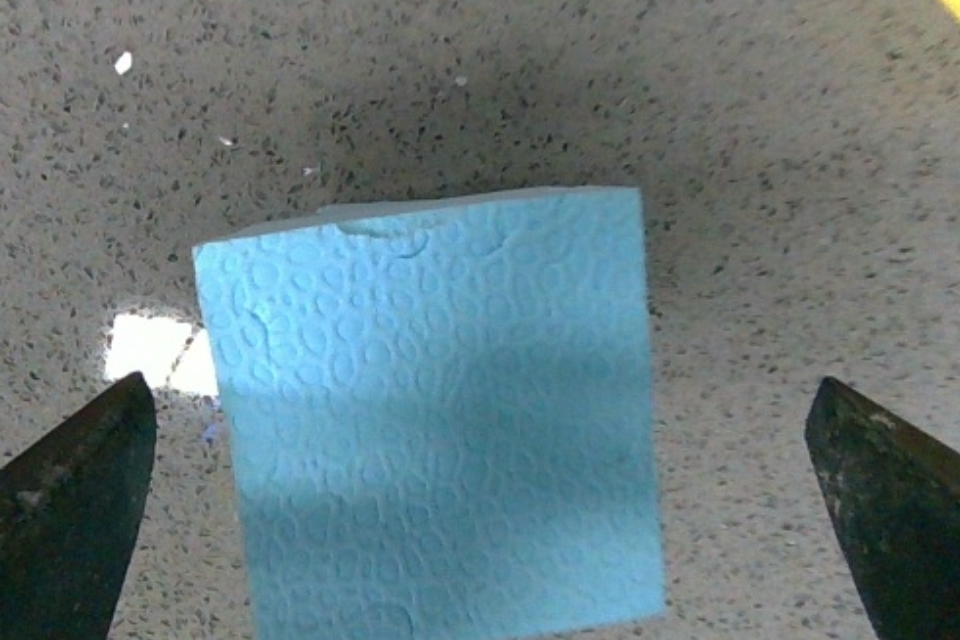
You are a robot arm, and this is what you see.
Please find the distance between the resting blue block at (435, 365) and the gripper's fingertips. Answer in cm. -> 0.8 cm, roughly.
